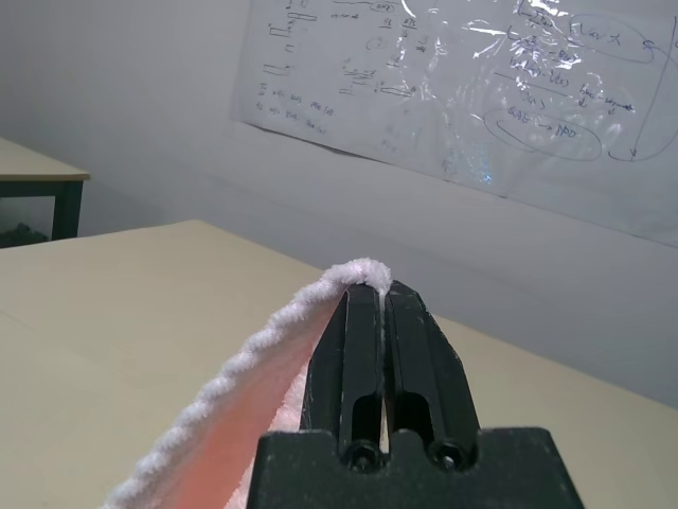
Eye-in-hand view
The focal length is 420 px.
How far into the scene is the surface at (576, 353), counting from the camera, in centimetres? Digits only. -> 113.4
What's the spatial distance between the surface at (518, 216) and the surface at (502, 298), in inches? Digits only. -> 9.1
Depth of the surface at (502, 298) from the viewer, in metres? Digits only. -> 1.167
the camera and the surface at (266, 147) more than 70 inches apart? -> No
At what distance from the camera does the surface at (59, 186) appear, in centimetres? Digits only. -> 107.7
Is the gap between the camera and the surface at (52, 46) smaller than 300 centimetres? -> Yes
